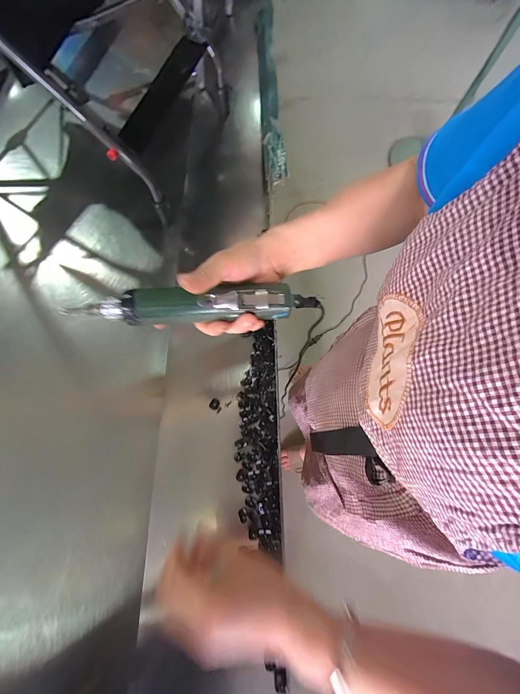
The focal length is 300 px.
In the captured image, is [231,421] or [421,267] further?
[231,421]

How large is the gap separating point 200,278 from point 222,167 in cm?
74.0

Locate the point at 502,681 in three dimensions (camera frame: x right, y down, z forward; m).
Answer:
(0.183, 0.251, 0.223)

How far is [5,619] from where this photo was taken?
0.41 metres

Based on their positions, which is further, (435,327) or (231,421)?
(231,421)

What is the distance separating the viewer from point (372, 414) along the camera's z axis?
0.875 ft

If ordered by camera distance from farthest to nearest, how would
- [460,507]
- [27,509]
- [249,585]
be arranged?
[27,509] > [249,585] > [460,507]

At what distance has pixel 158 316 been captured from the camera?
317mm

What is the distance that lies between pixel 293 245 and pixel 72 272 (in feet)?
1.62

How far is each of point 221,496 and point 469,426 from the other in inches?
21.54

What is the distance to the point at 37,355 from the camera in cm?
63.3

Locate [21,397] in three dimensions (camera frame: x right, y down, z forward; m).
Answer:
(-0.498, 0.105, 0.620)

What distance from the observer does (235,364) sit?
2.490 feet

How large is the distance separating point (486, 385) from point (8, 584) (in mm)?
654

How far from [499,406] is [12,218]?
0.94 metres

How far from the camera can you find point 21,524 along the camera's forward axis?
507mm

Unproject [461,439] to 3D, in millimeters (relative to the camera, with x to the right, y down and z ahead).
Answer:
(113, 52, 166)

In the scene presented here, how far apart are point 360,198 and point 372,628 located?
41.4cm

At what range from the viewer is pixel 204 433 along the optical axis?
68.6cm

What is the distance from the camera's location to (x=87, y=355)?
26.60 inches

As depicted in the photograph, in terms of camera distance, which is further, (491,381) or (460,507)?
(460,507)

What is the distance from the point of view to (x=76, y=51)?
0.87 m

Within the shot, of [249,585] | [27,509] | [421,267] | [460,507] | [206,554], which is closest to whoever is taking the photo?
[460,507]
